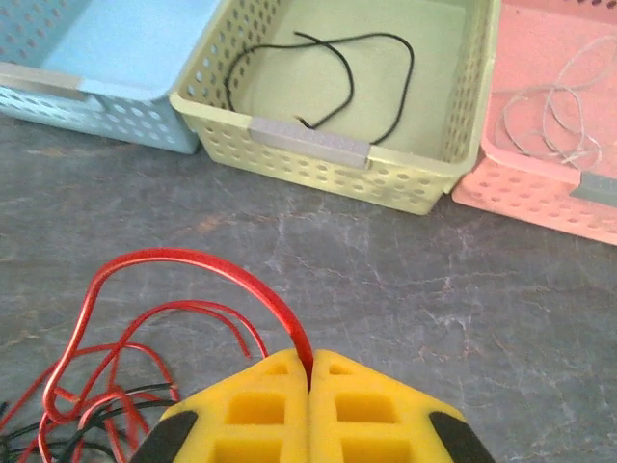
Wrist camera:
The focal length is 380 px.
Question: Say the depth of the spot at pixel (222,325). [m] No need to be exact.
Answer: I'd estimate 0.28 m.

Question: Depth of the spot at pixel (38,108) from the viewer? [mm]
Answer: Estimated at 317 mm.

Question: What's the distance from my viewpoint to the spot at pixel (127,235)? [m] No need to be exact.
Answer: I'd estimate 0.30 m.

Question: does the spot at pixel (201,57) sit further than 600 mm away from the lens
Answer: no

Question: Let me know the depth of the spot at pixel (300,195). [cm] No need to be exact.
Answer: Around 32 cm.

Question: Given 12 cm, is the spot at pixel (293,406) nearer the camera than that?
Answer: yes

